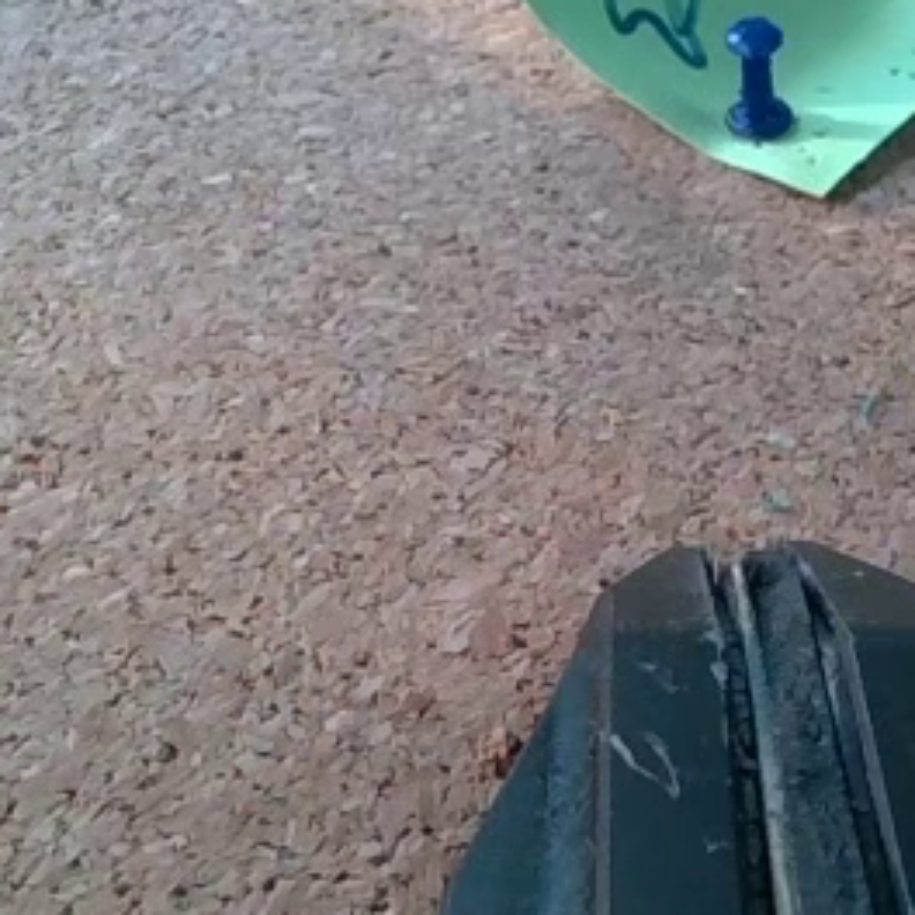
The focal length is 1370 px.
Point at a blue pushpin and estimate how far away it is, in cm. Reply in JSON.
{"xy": [760, 116], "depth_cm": 15.6}
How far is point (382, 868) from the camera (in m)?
0.097
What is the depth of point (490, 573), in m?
0.115
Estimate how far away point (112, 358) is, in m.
0.132
